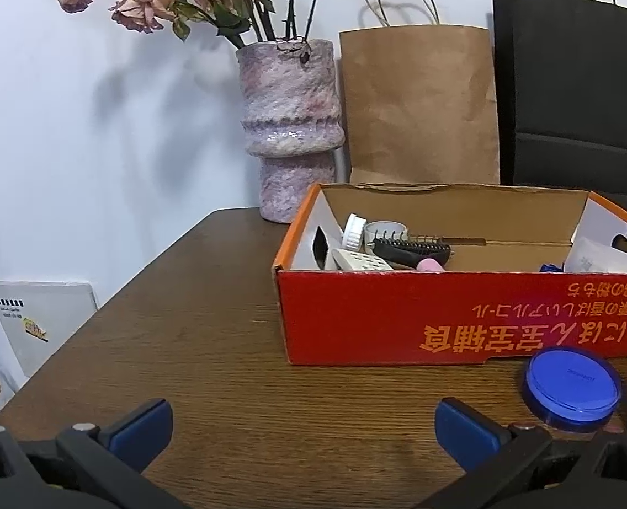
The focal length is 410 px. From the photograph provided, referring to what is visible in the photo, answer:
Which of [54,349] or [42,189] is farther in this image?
[54,349]

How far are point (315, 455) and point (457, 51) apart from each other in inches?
19.53

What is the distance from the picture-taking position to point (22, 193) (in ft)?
2.441

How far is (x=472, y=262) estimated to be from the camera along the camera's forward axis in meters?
0.400

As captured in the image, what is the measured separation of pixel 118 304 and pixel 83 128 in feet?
1.580

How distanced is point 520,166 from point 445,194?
4.89 inches

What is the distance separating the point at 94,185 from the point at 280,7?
18.43 inches

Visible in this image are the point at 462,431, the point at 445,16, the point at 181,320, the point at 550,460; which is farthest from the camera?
the point at 445,16

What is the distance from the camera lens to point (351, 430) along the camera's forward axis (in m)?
0.210

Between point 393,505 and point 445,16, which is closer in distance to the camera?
point 393,505

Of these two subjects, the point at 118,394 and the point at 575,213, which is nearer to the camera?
the point at 118,394

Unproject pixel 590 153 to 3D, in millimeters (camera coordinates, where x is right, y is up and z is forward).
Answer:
(351, 140, 429)

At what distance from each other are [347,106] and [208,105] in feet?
0.742

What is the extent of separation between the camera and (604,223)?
0.367 meters

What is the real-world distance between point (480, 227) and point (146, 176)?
550 mm

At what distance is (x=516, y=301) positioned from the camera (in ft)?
0.741

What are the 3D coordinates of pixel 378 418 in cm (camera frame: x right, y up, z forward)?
(3.7, -9.2, 21.6)

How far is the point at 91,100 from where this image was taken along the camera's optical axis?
0.641 metres

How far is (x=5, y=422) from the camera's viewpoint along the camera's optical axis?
0.213m

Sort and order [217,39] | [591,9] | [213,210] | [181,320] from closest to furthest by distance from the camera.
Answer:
[181,320], [591,9], [217,39], [213,210]

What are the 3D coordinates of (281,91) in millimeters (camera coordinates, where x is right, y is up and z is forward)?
(-37, 196, 467)

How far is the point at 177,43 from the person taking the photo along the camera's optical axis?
58.3 cm

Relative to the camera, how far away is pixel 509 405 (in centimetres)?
21.4
